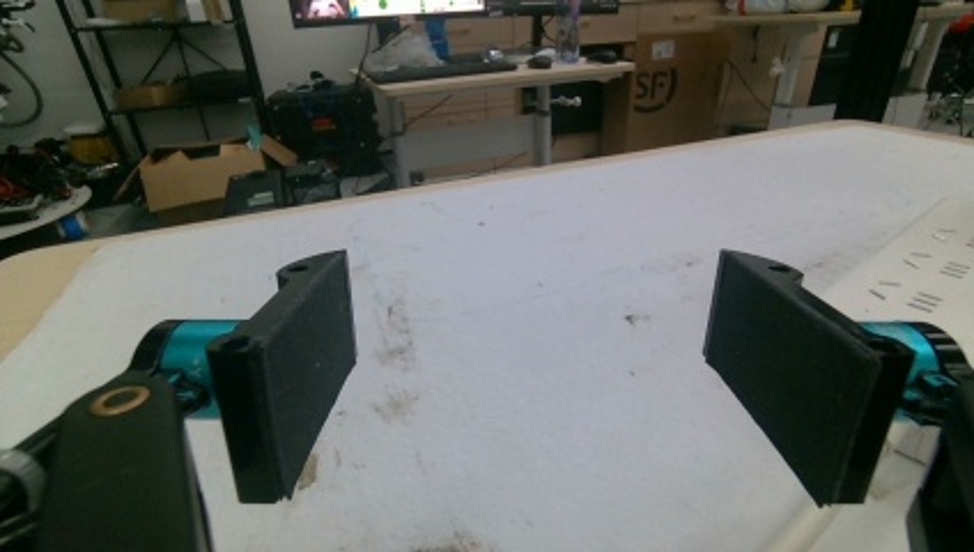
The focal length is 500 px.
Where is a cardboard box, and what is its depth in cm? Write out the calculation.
Pixel: (660, 102)
Endpoints: (607, 93), (720, 93)
Size in pixels = 720 - 607 = 113 px
True size ≈ 60.9 cm
Distance from the camera = focal length * true size / size in pixels = 500 * 60.9 / 113 = 269.5 cm
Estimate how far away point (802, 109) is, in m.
2.106
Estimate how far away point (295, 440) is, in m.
0.073
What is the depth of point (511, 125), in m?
2.010
